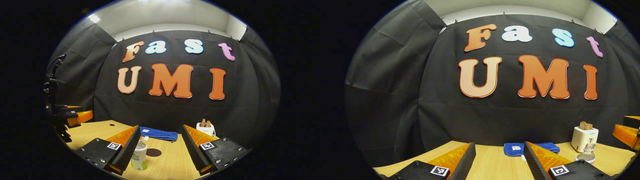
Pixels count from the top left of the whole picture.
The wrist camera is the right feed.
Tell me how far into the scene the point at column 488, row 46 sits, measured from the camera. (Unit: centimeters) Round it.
Around 76 centimeters.
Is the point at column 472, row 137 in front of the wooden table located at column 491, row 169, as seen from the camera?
No.
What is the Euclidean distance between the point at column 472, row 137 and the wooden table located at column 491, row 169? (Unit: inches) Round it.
Around 14 inches.
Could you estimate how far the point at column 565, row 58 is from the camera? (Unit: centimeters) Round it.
Around 54 centimeters.
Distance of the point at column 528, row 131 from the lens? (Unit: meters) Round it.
Around 0.59 meters.
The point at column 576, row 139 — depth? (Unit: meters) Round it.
Around 0.36 meters.
